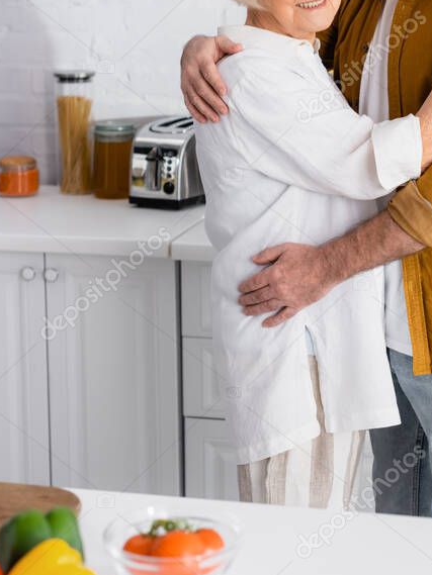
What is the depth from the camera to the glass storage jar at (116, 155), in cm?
260.9
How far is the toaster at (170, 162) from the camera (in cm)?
246.5
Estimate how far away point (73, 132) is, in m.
2.684
